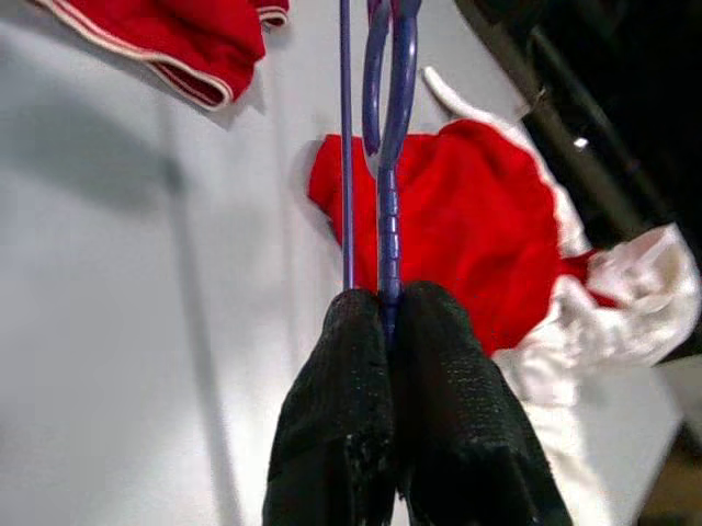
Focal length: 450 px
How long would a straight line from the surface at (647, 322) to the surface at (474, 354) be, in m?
About 0.312 meters

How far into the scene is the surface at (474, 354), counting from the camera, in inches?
About 2.7 inches

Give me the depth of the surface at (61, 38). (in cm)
About 20.9 centimeters

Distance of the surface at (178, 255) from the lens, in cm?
About 20.1 centimeters

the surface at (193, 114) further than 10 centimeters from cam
Yes

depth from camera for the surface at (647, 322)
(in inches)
About 12.4 inches

